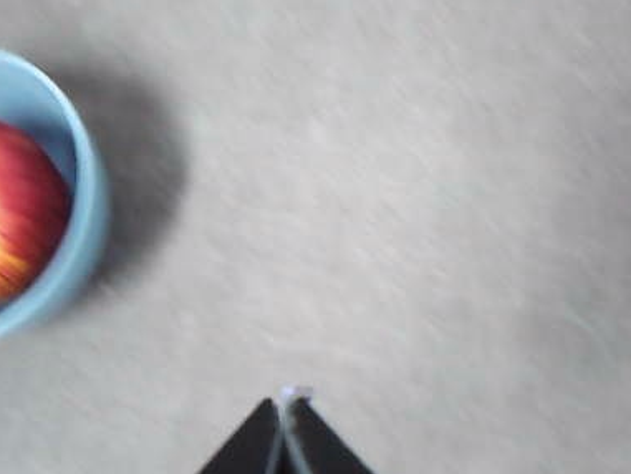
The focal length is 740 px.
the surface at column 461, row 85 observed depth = 32.8 cm
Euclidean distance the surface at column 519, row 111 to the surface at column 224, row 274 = 14.3 cm
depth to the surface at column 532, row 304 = 30.0 cm
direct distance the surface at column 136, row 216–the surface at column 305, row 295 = 8.8 cm
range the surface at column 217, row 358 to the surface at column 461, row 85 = 15.7 cm
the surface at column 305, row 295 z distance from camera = 31.7 cm
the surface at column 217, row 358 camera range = 31.6 cm
